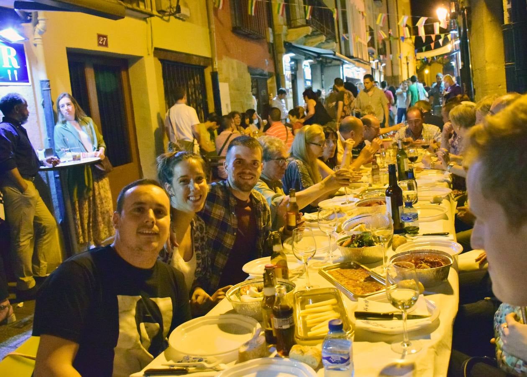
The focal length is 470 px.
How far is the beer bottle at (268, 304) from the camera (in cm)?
167.3
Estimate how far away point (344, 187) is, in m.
3.764
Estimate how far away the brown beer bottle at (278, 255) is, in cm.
216.8
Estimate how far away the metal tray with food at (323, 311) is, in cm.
172.2
